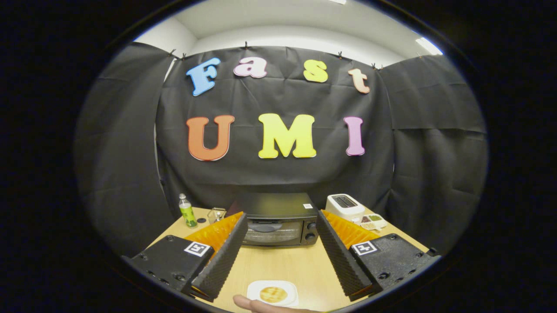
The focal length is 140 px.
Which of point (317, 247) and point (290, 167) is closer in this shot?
point (317, 247)

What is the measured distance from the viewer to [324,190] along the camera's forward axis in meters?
0.852

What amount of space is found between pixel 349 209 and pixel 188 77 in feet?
4.592

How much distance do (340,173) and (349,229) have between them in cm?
83.1

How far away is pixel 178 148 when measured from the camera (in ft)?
2.416

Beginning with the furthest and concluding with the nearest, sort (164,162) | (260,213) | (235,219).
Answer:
(164,162) → (260,213) → (235,219)

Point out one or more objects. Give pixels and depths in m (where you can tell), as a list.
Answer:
- food (273, 294)
- toaster oven (278, 219): 0.411 m
- small clear container (216, 215)
- white toaster (345, 204): 0.531 m
- small divided dish (373, 222): 0.523 m
- wooden table (283, 265): 0.359 m

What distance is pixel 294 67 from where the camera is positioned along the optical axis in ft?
2.725

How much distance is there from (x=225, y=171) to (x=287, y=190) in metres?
0.386

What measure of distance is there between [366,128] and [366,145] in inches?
5.85

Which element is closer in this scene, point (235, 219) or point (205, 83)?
point (235, 219)

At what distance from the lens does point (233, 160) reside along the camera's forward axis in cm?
79.8

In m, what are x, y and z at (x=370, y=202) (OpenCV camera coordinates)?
(0.694, 0.360, 0.917)

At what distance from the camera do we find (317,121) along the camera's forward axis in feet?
2.857

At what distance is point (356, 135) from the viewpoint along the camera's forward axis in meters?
0.858

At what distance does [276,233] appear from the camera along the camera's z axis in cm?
42.9

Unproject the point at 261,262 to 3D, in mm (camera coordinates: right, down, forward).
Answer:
(-69, 399, 372)

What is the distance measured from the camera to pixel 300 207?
484 mm
